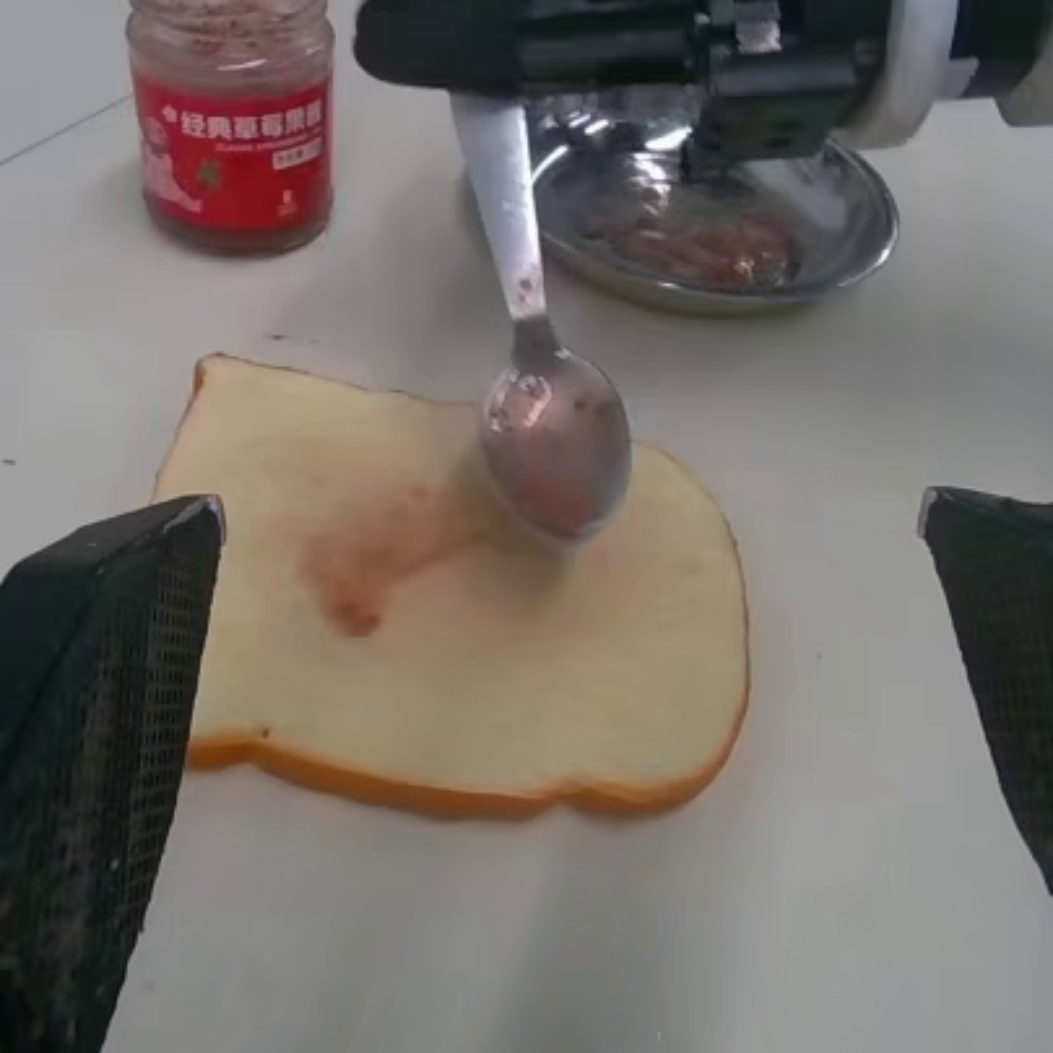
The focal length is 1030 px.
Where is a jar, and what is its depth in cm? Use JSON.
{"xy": [227, 24], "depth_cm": 26.3}
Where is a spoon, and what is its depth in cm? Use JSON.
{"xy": [552, 417], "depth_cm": 19.9}
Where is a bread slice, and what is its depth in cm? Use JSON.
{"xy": [414, 656], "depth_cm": 20.2}
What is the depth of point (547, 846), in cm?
18.6
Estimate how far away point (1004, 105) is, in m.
0.216
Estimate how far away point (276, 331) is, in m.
0.283
